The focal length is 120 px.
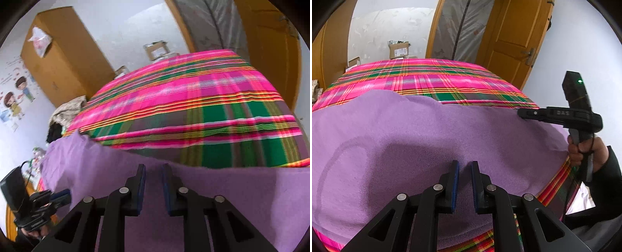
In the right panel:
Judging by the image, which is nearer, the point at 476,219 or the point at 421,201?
the point at 421,201

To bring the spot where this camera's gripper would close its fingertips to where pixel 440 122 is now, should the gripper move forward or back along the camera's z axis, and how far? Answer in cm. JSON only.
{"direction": "forward", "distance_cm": 3.3}

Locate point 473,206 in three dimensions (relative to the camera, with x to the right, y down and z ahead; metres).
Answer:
(0.006, 0.070, 0.099)

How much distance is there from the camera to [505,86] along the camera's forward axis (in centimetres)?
42.5

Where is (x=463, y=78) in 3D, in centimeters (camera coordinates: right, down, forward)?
(-0.9, -18.3, 37.1)

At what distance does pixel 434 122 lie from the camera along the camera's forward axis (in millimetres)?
159

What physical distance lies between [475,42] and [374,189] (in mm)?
1997

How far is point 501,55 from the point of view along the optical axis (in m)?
1.16

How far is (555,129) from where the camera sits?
10.07 inches

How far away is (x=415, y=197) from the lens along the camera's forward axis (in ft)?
0.23

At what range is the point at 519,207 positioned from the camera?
0.06m

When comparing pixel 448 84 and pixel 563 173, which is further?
pixel 448 84

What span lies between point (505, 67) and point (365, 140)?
4.565 ft

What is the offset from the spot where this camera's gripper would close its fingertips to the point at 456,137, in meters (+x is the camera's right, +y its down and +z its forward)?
(-0.013, -0.030, 0.021)

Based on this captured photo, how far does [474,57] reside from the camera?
1.64m

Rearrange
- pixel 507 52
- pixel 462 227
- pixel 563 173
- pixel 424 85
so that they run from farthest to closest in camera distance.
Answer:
pixel 507 52 > pixel 424 85 > pixel 563 173 > pixel 462 227

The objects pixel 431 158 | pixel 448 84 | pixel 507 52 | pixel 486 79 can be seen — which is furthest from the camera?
pixel 507 52

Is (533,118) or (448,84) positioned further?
(448,84)

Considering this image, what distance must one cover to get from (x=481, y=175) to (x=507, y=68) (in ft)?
4.42

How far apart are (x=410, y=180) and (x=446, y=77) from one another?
0.33 m

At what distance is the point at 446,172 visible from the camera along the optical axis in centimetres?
11.8

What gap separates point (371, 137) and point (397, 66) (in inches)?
16.22

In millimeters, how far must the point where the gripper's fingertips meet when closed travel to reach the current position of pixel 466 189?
29

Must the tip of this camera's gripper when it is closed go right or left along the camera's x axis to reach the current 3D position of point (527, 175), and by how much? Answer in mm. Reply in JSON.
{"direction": "right", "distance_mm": 82}

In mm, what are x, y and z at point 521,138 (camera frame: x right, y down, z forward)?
(92, 8, 184)

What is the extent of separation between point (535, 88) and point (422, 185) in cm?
141.3

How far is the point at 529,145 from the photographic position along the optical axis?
0.584 feet
